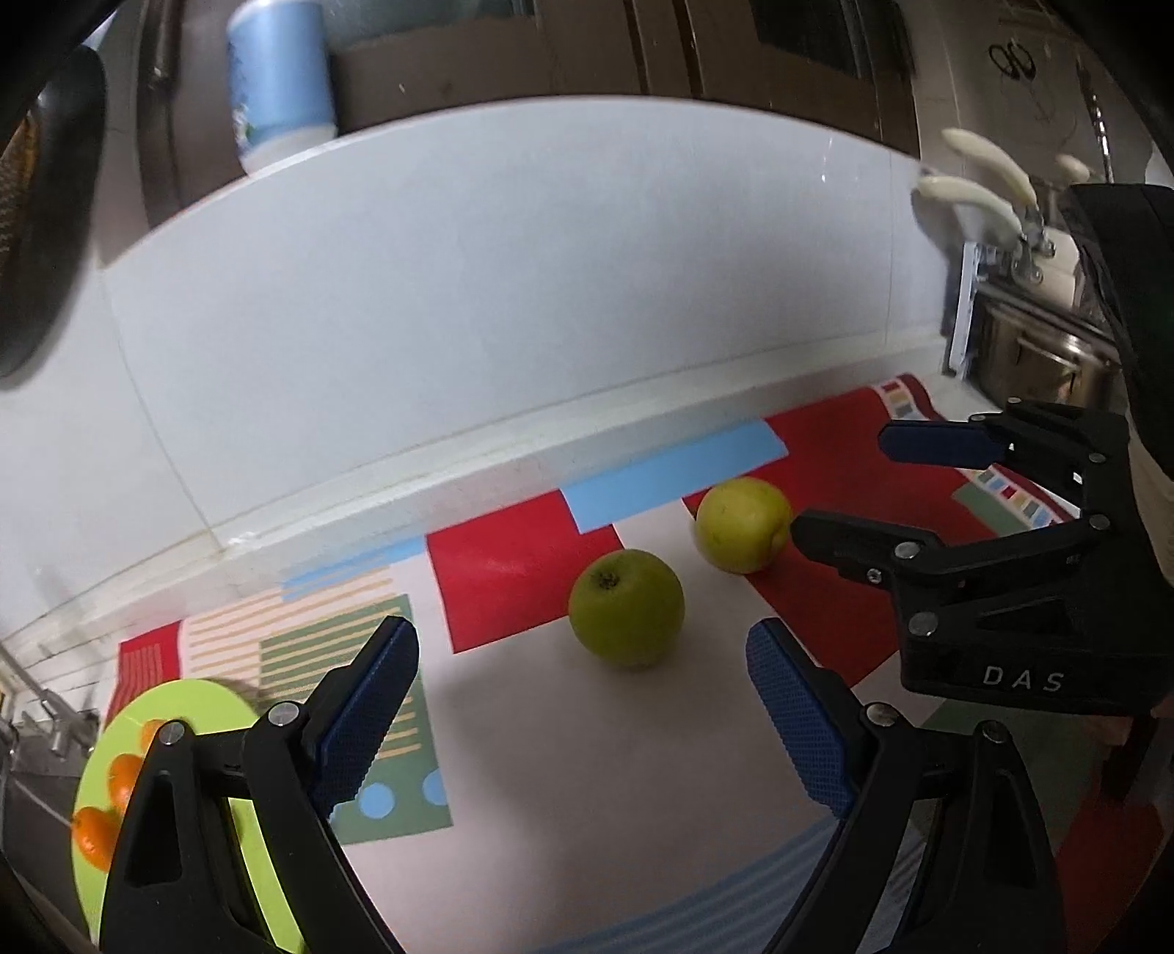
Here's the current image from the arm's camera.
Find the distance between the lime-green plate at (221, 704) and the camera. Use cm. Tell me briefly.
Roughly 16.2 centimeters.

What does the green apple at (625, 610) measure across? Use cm. Tell me briefly.
Looks like 4.8 centimeters.

Estimate how far from the lens the green apple at (625, 610) is. Use cm. Tell me briefly.
About 17.1 centimeters.

how far between the lime-green plate at (221, 704) and the green apple at (625, 610)
Use cm. Tell me briefly.
Looks like 21.7 centimeters.

